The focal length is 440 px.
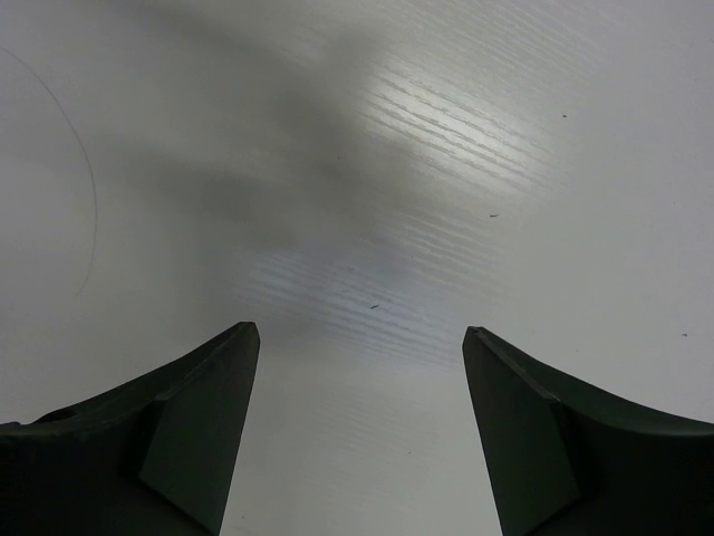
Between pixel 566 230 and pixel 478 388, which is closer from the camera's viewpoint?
pixel 478 388

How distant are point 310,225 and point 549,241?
0.107 metres

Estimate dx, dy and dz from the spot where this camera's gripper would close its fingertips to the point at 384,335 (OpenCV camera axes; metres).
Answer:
(0.012, 0.008, 0.062)

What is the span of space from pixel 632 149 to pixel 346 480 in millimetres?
218

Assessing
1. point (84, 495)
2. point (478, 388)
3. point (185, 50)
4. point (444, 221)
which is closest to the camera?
point (84, 495)

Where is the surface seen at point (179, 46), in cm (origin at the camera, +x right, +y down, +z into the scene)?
(-6.8, -8.3, 16.0)

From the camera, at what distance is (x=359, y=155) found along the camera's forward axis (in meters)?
0.178

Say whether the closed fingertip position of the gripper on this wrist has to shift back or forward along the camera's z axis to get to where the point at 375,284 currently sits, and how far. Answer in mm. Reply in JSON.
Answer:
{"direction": "forward", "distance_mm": 51}

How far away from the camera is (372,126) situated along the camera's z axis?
174 millimetres

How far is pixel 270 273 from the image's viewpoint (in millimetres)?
195

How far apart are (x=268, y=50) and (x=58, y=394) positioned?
0.190m

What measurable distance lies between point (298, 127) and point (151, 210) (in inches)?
2.78

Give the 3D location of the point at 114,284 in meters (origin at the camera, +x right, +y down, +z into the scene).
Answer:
(-0.111, 0.005, 0.193)

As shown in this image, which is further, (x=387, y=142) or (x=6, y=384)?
(x=6, y=384)

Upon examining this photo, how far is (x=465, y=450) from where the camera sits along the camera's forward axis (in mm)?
242

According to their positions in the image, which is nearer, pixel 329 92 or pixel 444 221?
pixel 329 92

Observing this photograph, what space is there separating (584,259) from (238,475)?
0.691 ft

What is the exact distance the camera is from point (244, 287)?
7.76 inches

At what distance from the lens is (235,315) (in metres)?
0.202

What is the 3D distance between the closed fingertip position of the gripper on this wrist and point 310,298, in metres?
0.058

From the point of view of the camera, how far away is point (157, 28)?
157 millimetres

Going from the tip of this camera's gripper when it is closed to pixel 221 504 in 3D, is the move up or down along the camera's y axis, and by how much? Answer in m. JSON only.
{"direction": "down", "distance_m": 0.039}

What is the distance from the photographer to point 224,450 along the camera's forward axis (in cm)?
11.6

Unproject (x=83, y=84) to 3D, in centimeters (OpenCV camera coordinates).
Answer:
(-10.6, -7.1, 16.2)

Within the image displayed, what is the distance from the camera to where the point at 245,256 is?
192 millimetres

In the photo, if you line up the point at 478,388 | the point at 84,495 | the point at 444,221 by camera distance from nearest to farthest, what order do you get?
1. the point at 84,495
2. the point at 478,388
3. the point at 444,221

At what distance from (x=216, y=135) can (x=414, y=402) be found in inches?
6.19
